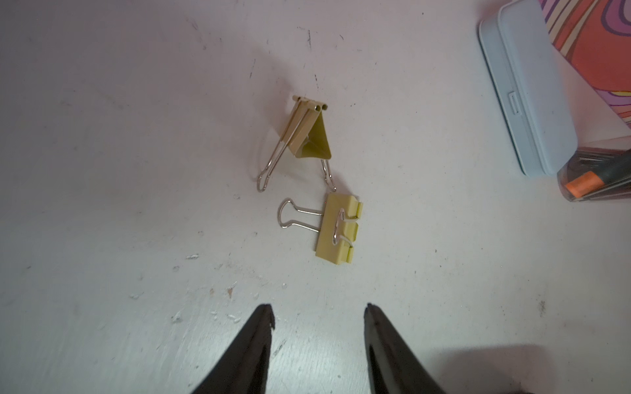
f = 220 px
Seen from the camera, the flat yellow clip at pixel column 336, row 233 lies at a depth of 17.5 cm.
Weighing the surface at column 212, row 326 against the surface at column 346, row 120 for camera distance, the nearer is the surface at column 212, row 326.
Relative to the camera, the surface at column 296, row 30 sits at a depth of 18.5 cm.
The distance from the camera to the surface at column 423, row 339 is 22.7 cm.
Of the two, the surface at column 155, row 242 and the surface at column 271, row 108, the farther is the surface at column 271, row 108.
